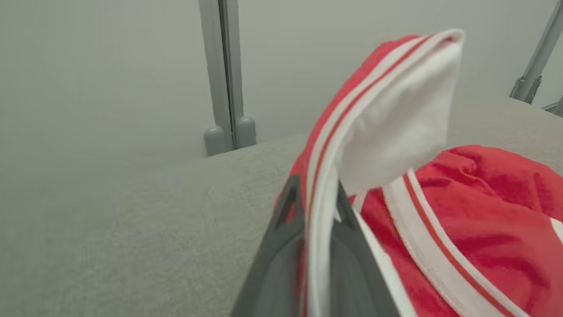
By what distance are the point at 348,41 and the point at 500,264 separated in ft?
1.873

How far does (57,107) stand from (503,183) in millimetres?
593

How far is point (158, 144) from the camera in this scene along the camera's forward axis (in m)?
0.595

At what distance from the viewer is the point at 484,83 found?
92.4cm

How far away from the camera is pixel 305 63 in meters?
0.637

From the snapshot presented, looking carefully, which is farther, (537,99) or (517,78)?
(537,99)

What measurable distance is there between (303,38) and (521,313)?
56.6 centimetres

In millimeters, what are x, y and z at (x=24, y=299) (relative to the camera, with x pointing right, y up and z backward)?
(-159, -88, -202)

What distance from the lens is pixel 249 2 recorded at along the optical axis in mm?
530

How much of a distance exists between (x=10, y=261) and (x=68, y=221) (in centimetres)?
4.4

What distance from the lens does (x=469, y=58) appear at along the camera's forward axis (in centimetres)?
83.1

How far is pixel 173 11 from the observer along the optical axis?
48.5 centimetres

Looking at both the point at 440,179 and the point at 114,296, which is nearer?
the point at 114,296

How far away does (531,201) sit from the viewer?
0.747 ft

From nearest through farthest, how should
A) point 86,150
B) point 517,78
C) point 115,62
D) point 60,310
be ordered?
point 60,310
point 115,62
point 86,150
point 517,78

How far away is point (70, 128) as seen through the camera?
1.704ft

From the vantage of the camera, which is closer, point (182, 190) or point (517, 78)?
point (182, 190)

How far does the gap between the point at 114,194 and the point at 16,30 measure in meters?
0.307

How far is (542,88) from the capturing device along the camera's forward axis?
1.123 meters

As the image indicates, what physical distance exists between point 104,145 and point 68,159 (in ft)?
0.194

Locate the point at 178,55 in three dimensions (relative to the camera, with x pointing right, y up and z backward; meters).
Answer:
(-0.166, 0.168, -0.523)

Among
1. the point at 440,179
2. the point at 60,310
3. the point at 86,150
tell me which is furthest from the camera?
the point at 86,150

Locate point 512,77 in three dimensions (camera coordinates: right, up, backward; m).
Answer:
(0.826, 0.292, -0.997)
